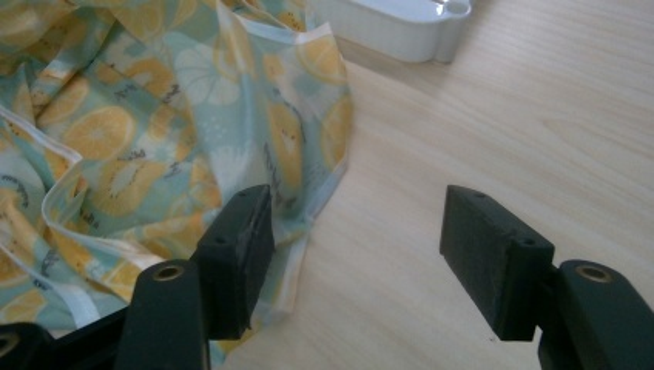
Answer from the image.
The surface at <286, 346> has a depth from the camera of 16.1 centimetres.
By my estimate, the surface at <569, 99> is 21.1 centimetres from the camera.
Out of the surface at <90, 353> and the surface at <357, 204>, the one further from the camera is the surface at <357, 204>.
In camera coordinates, the surface at <181, 210> has a depth of 17.1 centimetres.
The estimated depth of the surface at <386, 350> from the camera is 15.7 centimetres.
The distance between the camera and the surface at <414, 312> comes out to 16.4 centimetres.
